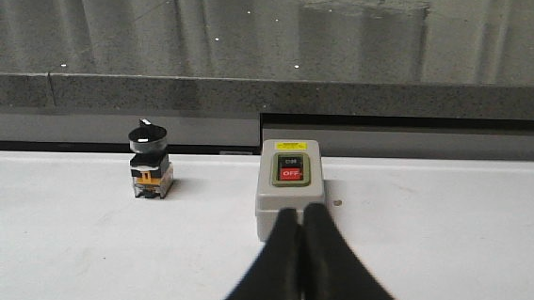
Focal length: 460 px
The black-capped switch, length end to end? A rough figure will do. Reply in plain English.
About 8cm, I think.
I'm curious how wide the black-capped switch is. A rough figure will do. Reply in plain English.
3cm wide.
